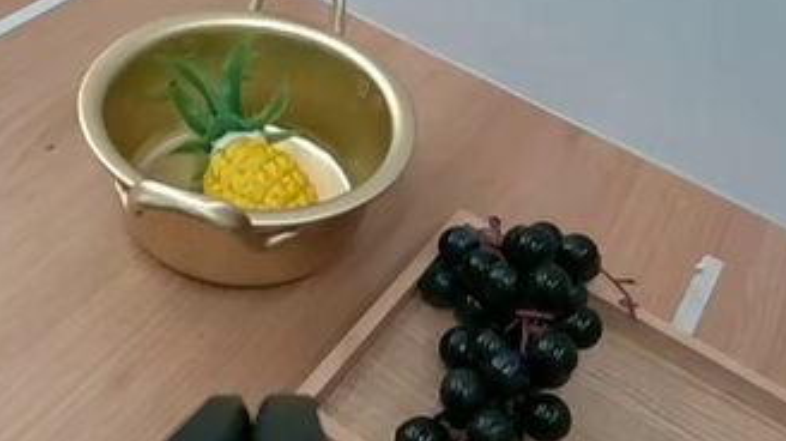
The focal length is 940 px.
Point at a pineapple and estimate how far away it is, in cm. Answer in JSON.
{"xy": [248, 173], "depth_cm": 45.2}
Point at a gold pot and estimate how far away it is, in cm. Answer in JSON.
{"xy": [348, 116], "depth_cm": 52.4}
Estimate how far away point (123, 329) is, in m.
0.44
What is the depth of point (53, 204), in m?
0.49
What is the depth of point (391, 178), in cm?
44.1
